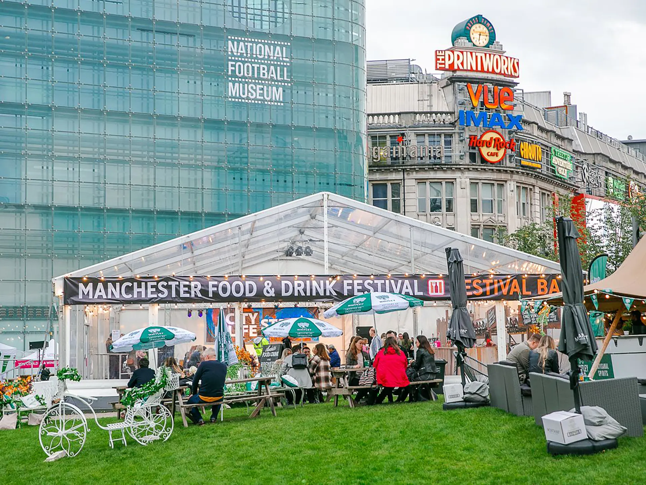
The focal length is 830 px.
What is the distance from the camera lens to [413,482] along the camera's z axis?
842 cm

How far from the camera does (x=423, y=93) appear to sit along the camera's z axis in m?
52.8

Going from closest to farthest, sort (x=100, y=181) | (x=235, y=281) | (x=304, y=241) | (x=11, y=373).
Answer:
(x=235, y=281) → (x=304, y=241) → (x=11, y=373) → (x=100, y=181)

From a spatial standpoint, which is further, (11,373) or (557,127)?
(557,127)

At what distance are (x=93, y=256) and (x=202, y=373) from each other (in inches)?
1046

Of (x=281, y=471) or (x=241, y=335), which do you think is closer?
(x=281, y=471)

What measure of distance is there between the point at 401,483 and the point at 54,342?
2285cm

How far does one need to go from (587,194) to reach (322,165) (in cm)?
2233

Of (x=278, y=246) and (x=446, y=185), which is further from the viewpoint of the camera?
(x=446, y=185)

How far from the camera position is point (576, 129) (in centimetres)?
6069

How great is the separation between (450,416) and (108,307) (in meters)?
13.6

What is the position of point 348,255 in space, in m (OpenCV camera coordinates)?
(0.78, 0.41, 25.66)

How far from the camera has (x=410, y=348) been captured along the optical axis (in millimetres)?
19922

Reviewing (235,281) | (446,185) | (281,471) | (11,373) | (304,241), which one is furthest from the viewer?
(446,185)

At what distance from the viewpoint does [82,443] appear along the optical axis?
11.6 m

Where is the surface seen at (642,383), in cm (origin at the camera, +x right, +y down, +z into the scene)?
(434, 191, 1123)

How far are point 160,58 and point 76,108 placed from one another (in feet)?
16.5

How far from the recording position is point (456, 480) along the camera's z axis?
8.38m

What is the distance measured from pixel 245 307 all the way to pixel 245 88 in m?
19.0

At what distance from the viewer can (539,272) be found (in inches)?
888

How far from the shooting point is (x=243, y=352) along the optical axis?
69.3 ft

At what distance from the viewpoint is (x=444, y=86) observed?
52.3 metres

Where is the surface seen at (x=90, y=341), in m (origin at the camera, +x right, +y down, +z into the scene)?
(-6.28, 2.68, 22.34)
